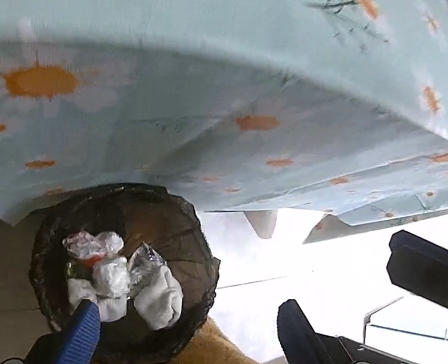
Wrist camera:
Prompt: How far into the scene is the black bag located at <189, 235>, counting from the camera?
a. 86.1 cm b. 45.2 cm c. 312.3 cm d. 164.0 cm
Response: b. 45.2 cm

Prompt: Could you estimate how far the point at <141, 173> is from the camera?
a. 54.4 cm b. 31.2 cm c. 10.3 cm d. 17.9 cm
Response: b. 31.2 cm

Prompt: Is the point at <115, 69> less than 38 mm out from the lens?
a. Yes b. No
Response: b. No

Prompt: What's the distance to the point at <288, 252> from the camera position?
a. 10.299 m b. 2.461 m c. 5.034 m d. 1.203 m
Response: d. 1.203 m

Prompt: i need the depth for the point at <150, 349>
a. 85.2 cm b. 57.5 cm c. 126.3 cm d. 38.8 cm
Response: d. 38.8 cm

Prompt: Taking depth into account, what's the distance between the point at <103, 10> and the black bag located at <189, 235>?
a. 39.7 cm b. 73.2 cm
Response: a. 39.7 cm

